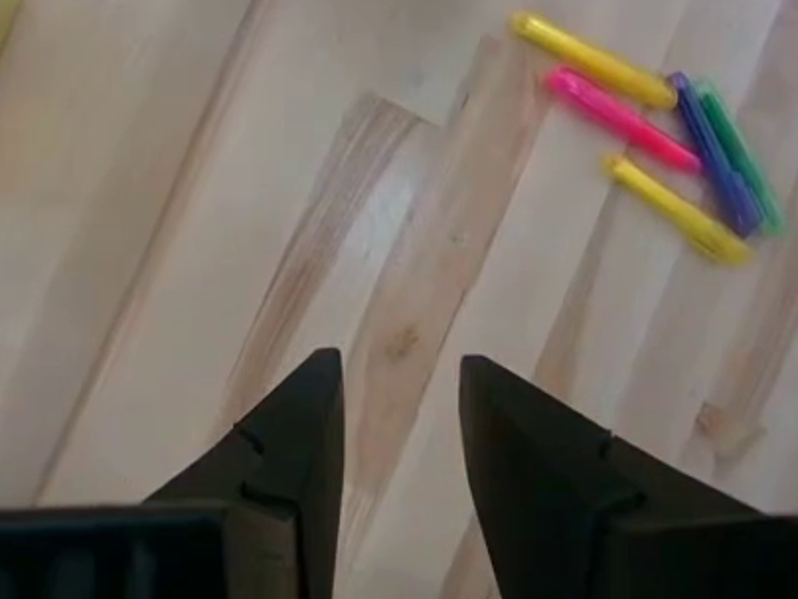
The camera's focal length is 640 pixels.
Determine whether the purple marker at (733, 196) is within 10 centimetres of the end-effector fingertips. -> no
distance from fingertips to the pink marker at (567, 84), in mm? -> ~233 millimetres
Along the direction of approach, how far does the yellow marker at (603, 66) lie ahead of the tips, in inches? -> ~8.5 inches
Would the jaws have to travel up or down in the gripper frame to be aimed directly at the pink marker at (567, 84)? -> up
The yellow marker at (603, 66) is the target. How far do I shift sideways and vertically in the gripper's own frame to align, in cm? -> right: 10.6 centimetres, up: 4.3 centimetres
